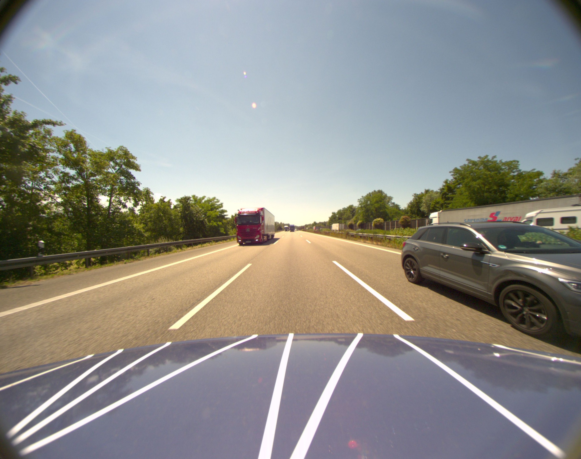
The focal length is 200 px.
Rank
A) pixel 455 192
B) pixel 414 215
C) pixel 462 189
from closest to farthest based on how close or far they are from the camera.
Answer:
pixel 462 189
pixel 455 192
pixel 414 215

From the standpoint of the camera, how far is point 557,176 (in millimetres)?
28422

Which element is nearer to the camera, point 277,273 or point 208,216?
point 277,273

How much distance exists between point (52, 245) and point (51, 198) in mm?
2672

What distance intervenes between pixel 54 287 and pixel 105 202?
13026 millimetres

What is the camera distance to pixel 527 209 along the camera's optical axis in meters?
17.8

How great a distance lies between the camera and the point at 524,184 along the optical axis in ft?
89.5

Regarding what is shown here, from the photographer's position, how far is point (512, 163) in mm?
31655

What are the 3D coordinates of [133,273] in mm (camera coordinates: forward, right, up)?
(8501, -6607, -1740)

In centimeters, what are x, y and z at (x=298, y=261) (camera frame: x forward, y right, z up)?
(1003, 34, -148)

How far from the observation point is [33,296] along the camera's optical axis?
5.72 m

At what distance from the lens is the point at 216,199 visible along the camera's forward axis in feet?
130

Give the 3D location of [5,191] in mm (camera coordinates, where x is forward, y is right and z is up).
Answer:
(10043, -14074, 1955)

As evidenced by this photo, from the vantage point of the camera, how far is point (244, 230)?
20.3 metres

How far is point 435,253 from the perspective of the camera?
5.46 meters

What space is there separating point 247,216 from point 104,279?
13.6 m

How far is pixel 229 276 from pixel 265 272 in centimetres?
135

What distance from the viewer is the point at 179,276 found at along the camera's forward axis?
24.7ft

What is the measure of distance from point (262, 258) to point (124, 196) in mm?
13619

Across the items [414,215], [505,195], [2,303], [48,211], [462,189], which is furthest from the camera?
[414,215]

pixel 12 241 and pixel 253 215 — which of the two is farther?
pixel 253 215

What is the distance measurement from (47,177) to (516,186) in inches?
1924

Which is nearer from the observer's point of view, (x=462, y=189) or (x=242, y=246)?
(x=242, y=246)
